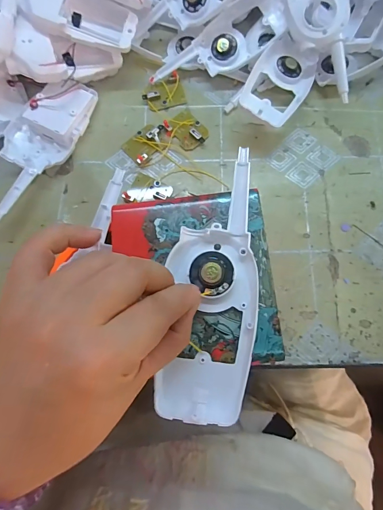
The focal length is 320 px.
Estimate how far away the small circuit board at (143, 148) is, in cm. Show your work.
Edges: (129, 157), (166, 126)
True size ≈ 5.1 cm
Size in the image = sqrt((166 - 129)^2 + (157 - 126)^2) = 48 px
Distance = focal length * true size / size in the image = 320 * 5.1 / 48 = 34.0 cm
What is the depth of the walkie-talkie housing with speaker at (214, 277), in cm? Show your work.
Edges: (241, 147), (217, 425)
True size ≈ 17.8 cm
Size in the image = sqrt((241 - 217)^2 + (425 - 147)^2) = 279 px
Distance = focal length * true size / size in the image = 320 * 17.8 / 279 = 20.4 cm
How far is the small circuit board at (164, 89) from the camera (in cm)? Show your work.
Edges: (142, 99), (182, 86)
True size ≈ 4.7 cm
Size in the image = sqrt((182 - 142)^2 + (99 - 86)^2) = 42 px
Distance = focal length * true size / size in the image = 320 * 4.7 / 42 = 35.8 cm
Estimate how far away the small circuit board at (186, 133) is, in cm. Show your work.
Edges: (175, 116), (200, 145)
True size ≈ 4.2 cm
Size in the image = sqrt((200 - 175)^2 + (145 - 116)^2) = 38 px
Distance = focal length * true size / size in the image = 320 * 4.2 / 38 = 35.4 cm
